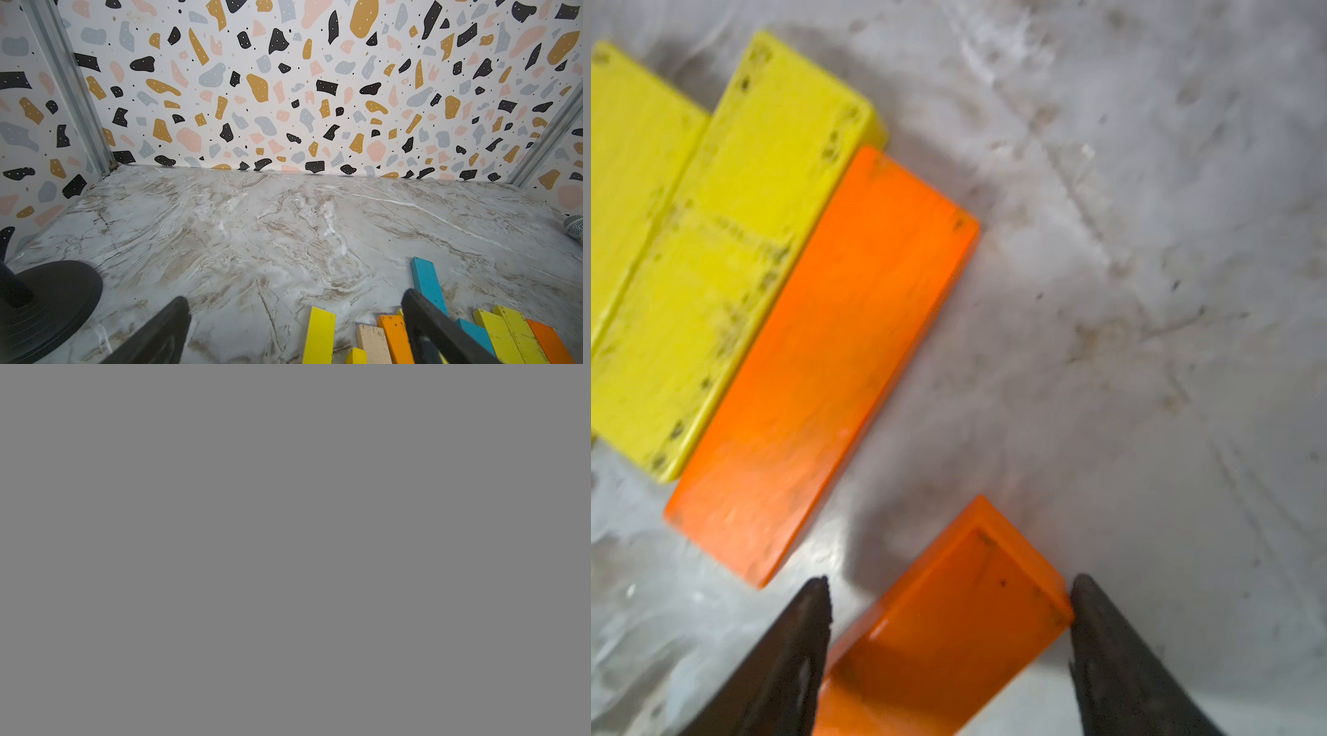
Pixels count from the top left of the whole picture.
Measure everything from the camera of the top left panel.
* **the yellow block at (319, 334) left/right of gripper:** Right
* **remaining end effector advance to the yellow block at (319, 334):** 2.9 inches
